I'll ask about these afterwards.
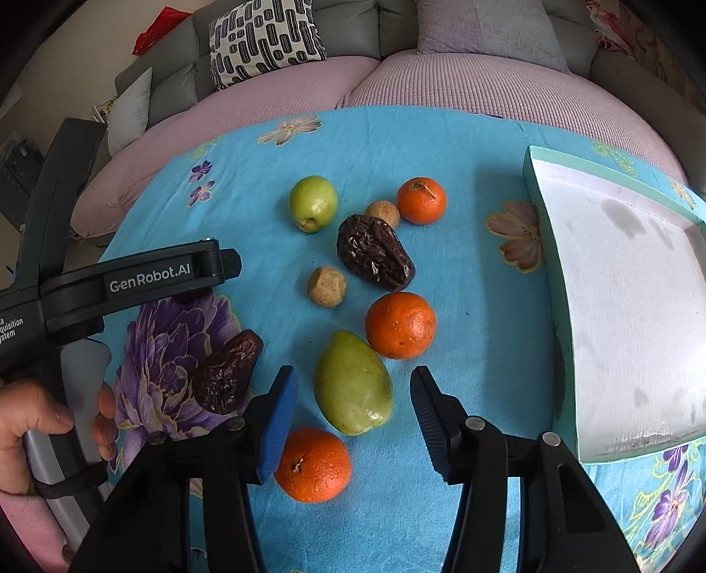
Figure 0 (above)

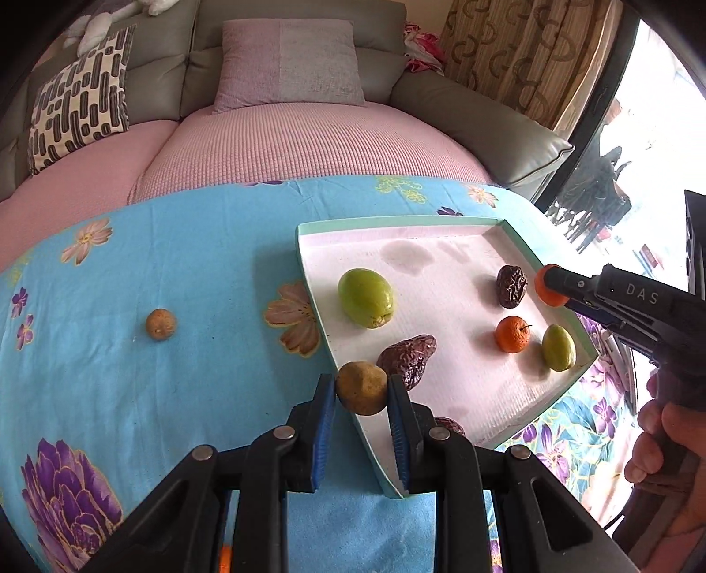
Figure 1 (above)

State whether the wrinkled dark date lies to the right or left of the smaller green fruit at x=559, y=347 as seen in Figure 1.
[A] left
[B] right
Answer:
[A] left
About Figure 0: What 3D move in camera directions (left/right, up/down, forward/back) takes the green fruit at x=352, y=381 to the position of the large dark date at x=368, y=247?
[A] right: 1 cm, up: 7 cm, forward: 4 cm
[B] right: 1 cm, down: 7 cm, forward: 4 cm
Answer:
[A] right: 1 cm, up: 7 cm, forward: 4 cm
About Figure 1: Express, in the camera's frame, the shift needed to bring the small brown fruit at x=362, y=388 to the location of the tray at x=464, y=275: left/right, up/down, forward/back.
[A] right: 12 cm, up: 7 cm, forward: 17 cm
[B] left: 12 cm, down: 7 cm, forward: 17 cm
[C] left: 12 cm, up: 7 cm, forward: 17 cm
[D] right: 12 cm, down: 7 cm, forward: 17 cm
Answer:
[A] right: 12 cm, up: 7 cm, forward: 17 cm
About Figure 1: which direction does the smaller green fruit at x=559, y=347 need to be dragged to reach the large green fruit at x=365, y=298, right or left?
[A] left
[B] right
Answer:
[A] left
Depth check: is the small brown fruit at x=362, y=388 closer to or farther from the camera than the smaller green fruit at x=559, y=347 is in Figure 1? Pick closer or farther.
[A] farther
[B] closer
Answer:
[B] closer
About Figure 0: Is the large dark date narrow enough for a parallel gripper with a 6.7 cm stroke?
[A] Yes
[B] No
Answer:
[A] Yes
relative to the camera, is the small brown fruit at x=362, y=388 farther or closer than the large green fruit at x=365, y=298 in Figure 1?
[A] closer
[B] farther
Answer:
[A] closer
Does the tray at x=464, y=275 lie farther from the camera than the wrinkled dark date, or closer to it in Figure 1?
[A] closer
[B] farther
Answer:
[B] farther
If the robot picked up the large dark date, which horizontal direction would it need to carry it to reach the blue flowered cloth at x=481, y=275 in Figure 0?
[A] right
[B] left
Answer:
[A] right
